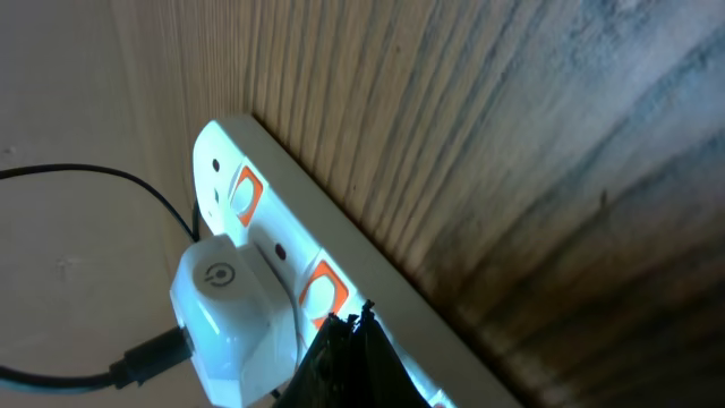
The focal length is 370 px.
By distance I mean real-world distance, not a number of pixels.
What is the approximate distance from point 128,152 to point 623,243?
19.63 inches

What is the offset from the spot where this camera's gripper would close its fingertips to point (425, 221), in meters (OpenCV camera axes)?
(0.020, -0.029, 0.013)

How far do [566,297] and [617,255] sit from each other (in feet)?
0.051

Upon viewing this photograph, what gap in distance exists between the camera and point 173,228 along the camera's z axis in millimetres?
422

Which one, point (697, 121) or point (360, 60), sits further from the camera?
point (360, 60)

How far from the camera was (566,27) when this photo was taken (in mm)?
66

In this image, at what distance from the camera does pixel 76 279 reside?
52.0 cm

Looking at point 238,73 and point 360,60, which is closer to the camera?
point 360,60

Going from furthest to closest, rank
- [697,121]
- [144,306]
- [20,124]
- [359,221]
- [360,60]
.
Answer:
[144,306] > [20,124] > [359,221] > [360,60] > [697,121]

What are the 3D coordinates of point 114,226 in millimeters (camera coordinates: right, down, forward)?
(-334, 33, 498)

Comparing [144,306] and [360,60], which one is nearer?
[360,60]

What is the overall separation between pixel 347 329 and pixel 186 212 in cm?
31.4

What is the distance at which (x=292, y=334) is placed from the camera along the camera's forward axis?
0.135m

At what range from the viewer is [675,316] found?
0.067m

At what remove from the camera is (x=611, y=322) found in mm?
76

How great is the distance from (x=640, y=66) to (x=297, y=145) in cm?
11.7

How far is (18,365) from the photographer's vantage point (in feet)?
1.857

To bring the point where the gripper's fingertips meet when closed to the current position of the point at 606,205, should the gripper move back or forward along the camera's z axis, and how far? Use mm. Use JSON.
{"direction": "back", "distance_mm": 25}

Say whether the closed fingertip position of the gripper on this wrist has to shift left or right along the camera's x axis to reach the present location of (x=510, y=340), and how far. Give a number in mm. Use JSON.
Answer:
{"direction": "right", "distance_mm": 40}

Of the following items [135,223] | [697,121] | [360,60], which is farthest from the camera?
[135,223]

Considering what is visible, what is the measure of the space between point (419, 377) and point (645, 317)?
0.055m

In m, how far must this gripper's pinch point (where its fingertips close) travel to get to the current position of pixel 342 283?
0.025

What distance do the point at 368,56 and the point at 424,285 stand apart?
0.235ft

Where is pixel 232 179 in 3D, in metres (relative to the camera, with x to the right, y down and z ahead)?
(-0.053, -0.010, 0.155)

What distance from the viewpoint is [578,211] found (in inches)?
2.93

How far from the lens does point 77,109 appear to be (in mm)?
374

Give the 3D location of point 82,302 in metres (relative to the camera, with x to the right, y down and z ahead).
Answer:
(-0.422, 0.152, 0.553)
